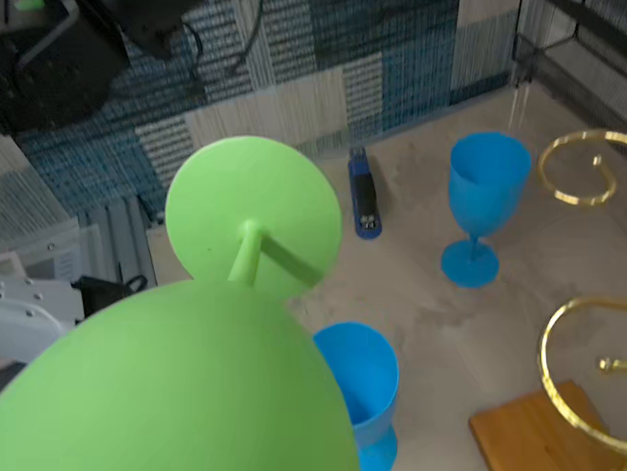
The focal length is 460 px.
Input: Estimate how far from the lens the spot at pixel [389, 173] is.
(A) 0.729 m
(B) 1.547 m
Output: (A)
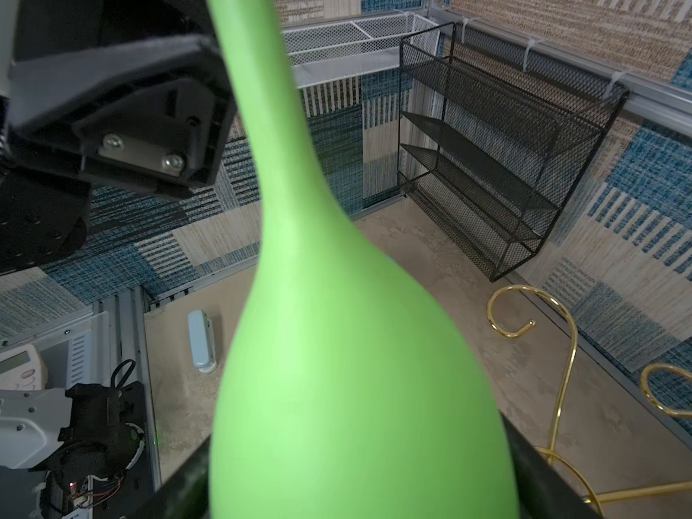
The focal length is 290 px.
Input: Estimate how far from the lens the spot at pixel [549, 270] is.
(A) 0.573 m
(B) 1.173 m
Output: (A)
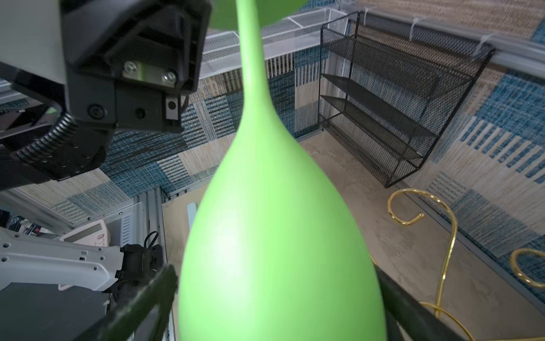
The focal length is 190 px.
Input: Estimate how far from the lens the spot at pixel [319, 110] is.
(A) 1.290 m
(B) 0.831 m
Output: (B)
